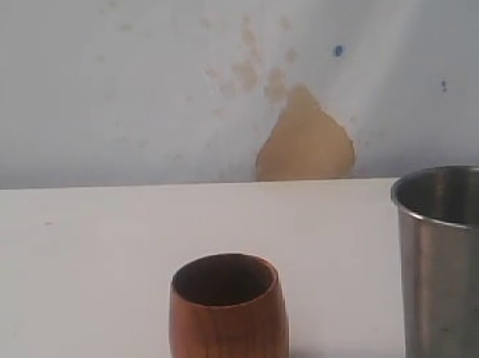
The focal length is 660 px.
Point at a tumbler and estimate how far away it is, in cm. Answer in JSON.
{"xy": [468, 278], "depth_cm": 35.7}
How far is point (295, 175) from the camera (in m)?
0.794
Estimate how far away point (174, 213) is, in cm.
71.0
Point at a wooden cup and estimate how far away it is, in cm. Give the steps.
Location: (225, 318)
Opposite edges: (168, 330), (284, 306)
Size in pixels = √((284 − 168)² + (330 − 306)²) = 118 px
True size ≈ 7.3 cm
Depth = focal length × true size / size in pixels = 660 × 7.3 / 118 = 40.8 cm
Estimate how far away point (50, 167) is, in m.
0.815
